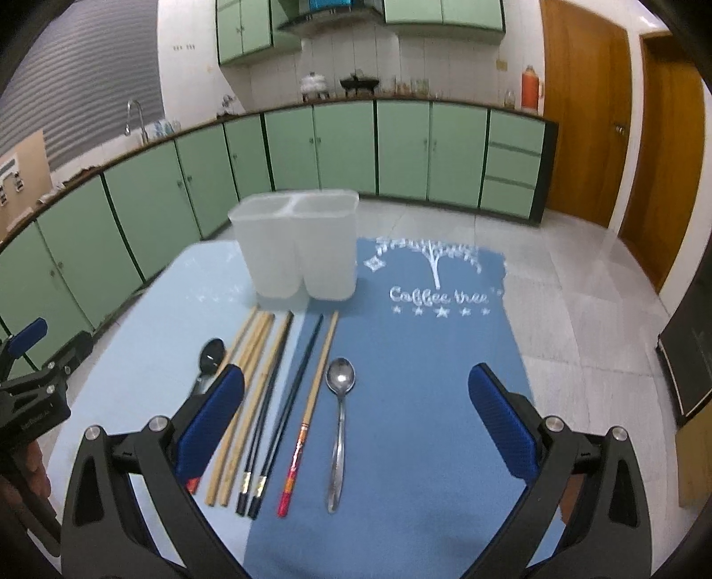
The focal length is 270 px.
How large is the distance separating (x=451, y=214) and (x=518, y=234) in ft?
1.629

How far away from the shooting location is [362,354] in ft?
0.943

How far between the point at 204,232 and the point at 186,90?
4.456 ft

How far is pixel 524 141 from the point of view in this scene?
1282mm

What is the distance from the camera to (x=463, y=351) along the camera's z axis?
11.07 inches

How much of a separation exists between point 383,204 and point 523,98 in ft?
4.339

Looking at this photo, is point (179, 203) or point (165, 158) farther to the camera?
point (179, 203)

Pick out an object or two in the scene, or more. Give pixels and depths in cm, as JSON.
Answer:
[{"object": "blue mat", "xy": [427, 356], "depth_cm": 28.0}, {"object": "steel spoon", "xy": [341, 401], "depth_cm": 24.2}, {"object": "black spoon", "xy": [212, 356], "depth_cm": 27.3}, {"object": "white two-compartment holder", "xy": [296, 247], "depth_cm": 31.8}]

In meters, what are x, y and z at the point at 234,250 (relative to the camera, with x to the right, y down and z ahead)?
(-0.231, -0.077, 0.473)

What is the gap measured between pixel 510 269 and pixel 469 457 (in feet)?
4.264

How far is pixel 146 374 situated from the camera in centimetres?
26.0

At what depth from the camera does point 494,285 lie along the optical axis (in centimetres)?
38.0

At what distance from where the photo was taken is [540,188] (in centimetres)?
142.1

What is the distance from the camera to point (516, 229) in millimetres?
1593

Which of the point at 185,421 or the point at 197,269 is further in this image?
the point at 197,269

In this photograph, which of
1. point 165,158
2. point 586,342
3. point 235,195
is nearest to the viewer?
point 586,342

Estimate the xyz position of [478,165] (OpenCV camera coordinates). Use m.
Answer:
(0.788, -0.823, 1.520)

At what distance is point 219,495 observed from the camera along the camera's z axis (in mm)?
163
